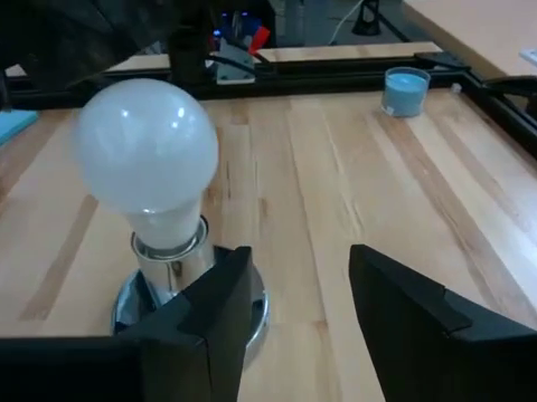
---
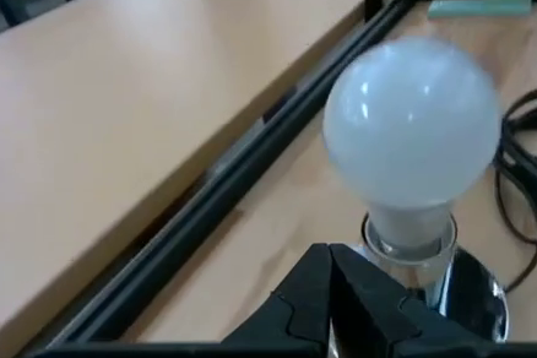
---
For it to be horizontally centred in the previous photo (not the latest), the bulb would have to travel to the right.
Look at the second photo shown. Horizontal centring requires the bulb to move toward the left.
